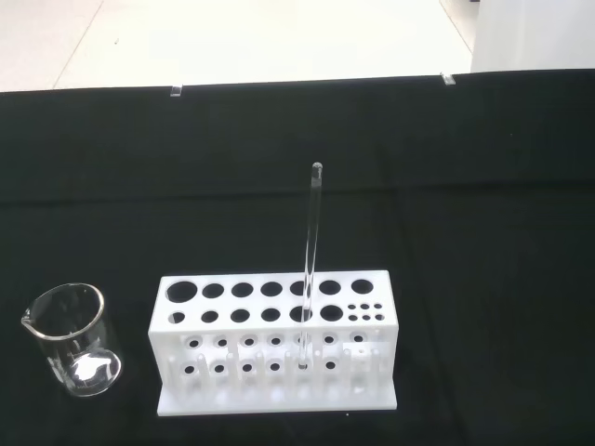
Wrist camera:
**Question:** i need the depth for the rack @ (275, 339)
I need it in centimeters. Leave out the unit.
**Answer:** 53.5

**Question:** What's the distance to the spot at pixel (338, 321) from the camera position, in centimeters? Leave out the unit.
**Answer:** 51.7

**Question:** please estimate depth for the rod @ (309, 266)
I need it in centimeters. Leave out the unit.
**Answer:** 50.1

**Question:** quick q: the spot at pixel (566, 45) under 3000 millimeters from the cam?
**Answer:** Yes.

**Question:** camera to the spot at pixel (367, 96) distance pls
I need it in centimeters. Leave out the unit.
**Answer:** 101.4

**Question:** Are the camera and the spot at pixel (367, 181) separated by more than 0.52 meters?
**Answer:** Yes.

